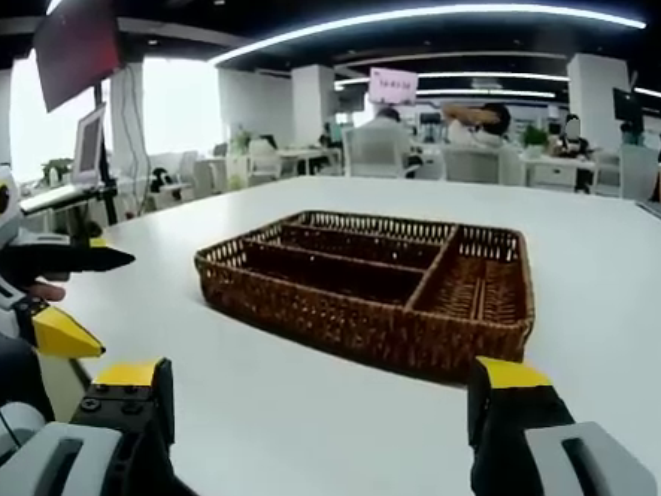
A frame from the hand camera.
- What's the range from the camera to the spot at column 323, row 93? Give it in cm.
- 526.0 cm
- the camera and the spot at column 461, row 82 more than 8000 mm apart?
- No
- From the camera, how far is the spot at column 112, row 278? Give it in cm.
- 41.4 cm
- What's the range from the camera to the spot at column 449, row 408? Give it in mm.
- 198 mm
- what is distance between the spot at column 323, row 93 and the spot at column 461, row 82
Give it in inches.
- 98.9 in
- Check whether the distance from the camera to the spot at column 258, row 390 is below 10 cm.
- No
